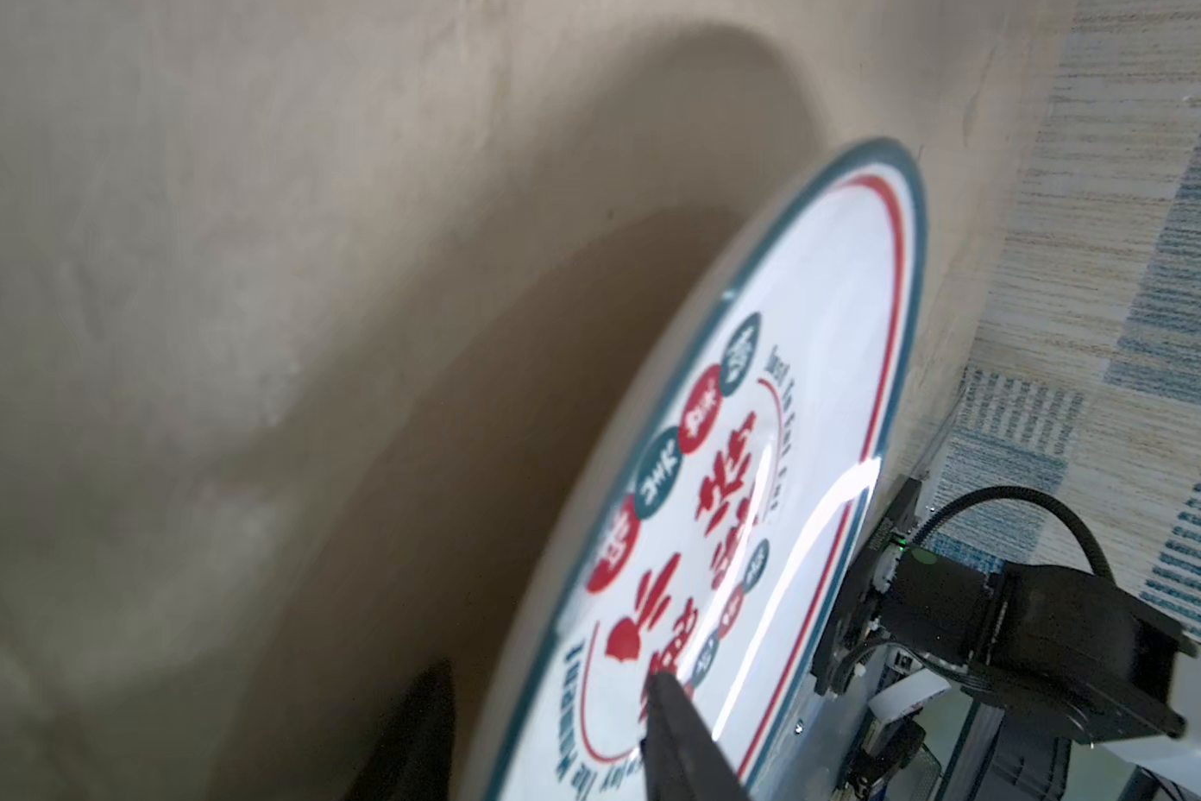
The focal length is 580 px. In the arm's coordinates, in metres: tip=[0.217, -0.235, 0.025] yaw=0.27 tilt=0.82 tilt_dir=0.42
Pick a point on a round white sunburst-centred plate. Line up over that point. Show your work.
Round white sunburst-centred plate: at (703, 540)
Spot straight below the gripper: (547, 699)
Gap right in the picture ≈ 0.051 m
Gap up in the picture ≈ 0.003 m
Picture right, in the arm's axes = (cos(yaw), sin(yaw)) = (cos(0.27), sin(0.27)) = (0.964, 0.267)
Picture up, in the arm's axes = (-sin(yaw), cos(yaw)) = (-0.267, 0.964)
Move = gap right * picture right + gap up * picture up = 0.051 * (0.964, 0.267) + 0.003 * (-0.267, 0.964) = (0.048, 0.017) m
Target = tip + move = (0.217, -0.235) + (0.048, 0.017) = (0.265, -0.218) m
Distance to move = sqrt(0.048^2 + 0.017^2) = 0.051 m
Lined up before the move (within 0.02 m)? 0.051 >= 0.02, so no
